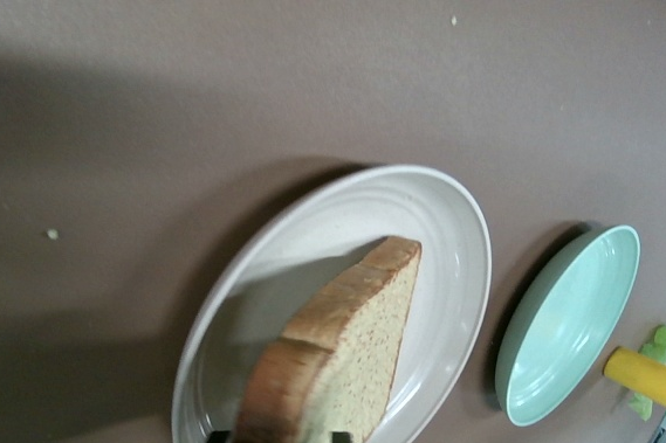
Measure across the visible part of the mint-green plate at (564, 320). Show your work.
Physical size ≈ 19.1 cm
Opposite edges: (509, 415), (619, 226)
Size in the image = √((619 − 509)² + (415 − 226)²) = 219 px
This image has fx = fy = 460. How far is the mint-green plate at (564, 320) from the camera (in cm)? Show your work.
Depth = focal length × physical size / size in the image = 460 × 19.1 / 219 = 40.1 cm
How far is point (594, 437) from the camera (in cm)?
78.4
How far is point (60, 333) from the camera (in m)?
0.164
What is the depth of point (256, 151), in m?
0.180
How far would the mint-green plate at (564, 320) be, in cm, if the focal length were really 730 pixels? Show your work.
Depth = focal length × physical size / size in the image = 730 × 19.1 / 219 = 63.7 cm
